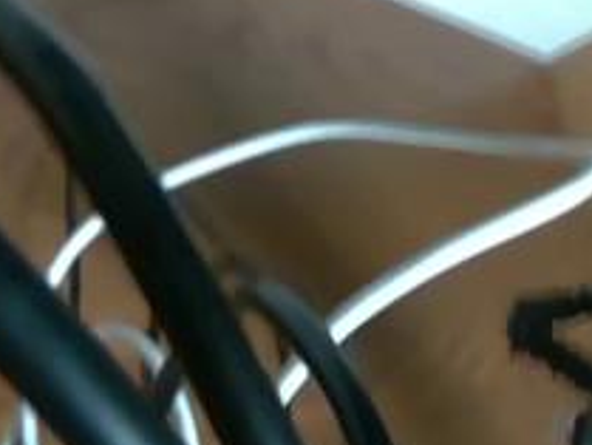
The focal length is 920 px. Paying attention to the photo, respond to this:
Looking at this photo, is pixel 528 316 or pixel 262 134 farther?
pixel 262 134

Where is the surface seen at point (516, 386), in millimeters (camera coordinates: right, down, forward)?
(188, 139, 757)

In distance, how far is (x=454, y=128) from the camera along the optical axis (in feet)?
2.737

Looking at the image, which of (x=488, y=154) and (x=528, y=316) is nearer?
(x=528, y=316)

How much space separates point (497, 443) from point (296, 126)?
0.952 ft

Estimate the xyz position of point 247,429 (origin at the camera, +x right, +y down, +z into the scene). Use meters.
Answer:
(-0.004, 0.016, 0.072)

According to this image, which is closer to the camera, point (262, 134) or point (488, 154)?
point (262, 134)

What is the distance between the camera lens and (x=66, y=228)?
0.469 meters

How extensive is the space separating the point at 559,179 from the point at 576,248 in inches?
3.16

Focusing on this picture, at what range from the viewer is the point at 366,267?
648 millimetres

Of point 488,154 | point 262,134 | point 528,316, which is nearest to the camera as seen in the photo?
point 528,316

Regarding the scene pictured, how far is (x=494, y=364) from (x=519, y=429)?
0.058 meters

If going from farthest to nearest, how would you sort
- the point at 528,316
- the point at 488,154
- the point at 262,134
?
the point at 488,154, the point at 262,134, the point at 528,316

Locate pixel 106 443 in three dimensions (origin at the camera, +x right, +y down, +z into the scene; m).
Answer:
(-0.013, 0.015, 0.064)

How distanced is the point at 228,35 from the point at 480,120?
0.343 m

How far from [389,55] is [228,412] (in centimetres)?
73.8

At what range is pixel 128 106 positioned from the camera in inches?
20.97

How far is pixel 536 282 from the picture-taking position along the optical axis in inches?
33.79

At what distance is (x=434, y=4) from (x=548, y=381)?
0.366 meters

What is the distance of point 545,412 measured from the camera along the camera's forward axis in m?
0.781

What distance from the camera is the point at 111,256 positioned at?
0.483 metres

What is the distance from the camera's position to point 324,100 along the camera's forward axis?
2.246ft

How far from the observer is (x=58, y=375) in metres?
0.064
